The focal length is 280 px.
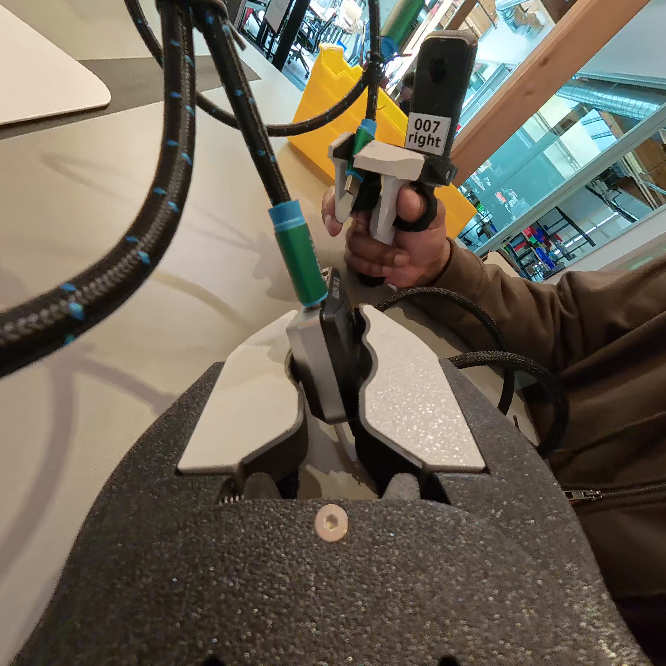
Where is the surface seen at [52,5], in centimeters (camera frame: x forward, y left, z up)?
(24.0, 24.0, 28.1)

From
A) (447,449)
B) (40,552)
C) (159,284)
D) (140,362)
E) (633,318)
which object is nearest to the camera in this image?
(447,449)

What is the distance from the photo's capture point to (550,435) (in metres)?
0.188

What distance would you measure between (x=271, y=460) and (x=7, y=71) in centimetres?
28.8

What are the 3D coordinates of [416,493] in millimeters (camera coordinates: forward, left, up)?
(58, -17, -33)

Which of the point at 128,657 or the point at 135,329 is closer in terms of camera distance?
the point at 128,657

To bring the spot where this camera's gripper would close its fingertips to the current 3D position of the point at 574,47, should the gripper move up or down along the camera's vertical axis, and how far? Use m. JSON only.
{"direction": "up", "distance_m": 1.227}

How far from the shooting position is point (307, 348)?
0.298 ft

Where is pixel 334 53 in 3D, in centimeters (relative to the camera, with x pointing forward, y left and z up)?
(36.0, -0.2, 36.1)

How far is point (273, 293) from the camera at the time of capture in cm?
21.6

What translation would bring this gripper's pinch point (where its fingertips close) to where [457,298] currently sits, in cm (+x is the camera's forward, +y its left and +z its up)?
(3.5, -8.0, 1.3)

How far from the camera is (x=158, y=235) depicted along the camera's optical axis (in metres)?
0.054

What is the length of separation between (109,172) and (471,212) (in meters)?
0.405

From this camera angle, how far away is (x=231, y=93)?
0.073 metres

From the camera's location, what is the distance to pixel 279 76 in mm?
531

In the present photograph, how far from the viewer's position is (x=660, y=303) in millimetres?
299

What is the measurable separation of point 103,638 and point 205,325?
5.71 inches

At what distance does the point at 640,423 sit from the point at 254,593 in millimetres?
390

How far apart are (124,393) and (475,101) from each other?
21.249 ft

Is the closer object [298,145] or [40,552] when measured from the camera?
[40,552]

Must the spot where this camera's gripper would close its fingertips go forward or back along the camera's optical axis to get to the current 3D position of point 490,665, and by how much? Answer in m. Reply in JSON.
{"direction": "back", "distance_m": 0.108}

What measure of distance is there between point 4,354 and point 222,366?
54 millimetres

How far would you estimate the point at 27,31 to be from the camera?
201mm

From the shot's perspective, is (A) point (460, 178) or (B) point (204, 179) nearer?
(B) point (204, 179)

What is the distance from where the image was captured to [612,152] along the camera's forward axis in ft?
7.580

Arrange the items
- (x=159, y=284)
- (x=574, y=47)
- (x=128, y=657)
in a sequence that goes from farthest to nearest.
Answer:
(x=574, y=47) > (x=159, y=284) > (x=128, y=657)

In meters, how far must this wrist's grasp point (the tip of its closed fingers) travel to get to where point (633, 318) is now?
0.382
